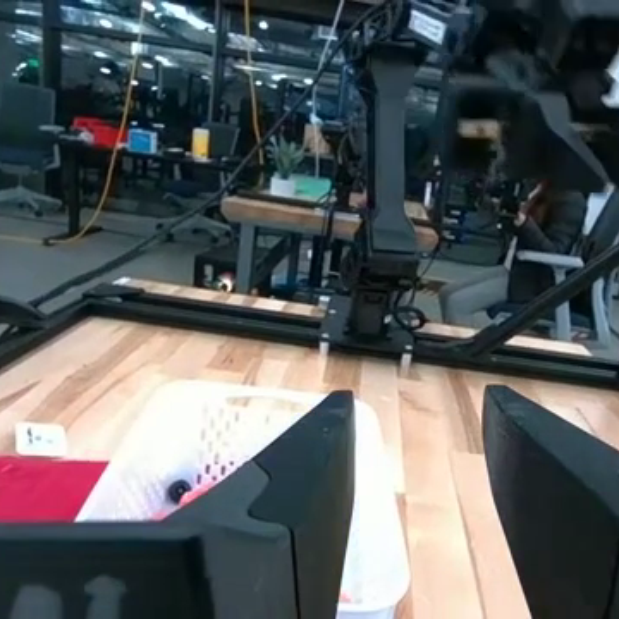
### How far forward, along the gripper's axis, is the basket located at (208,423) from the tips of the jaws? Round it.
Estimated 0.27 m.

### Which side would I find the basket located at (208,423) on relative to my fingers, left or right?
Left!

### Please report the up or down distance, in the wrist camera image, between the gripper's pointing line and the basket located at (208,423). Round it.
Go 0.16 m down.

